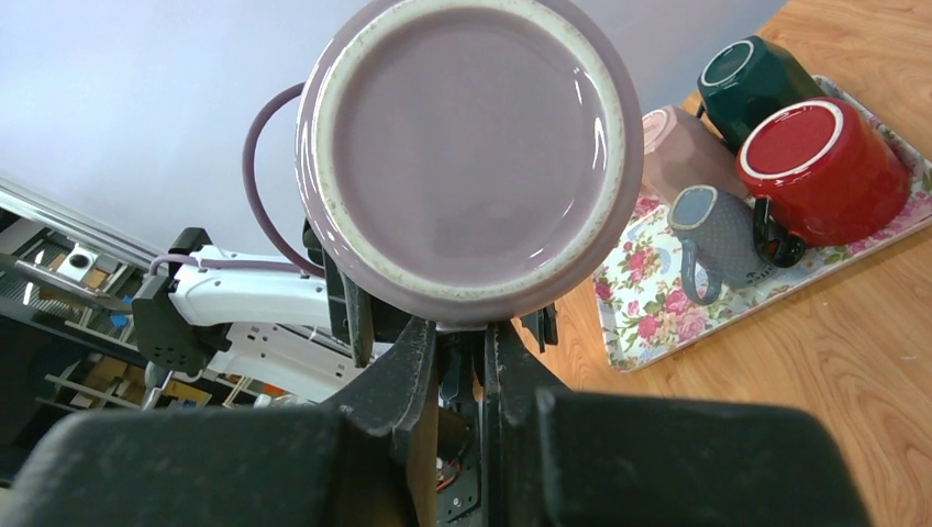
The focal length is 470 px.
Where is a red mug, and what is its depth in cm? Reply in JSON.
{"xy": [823, 175], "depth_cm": 32.5}
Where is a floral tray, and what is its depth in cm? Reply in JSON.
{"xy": [655, 323], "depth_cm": 48.2}
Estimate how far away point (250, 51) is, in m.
0.625
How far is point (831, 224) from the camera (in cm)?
35.4
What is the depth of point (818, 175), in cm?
32.6
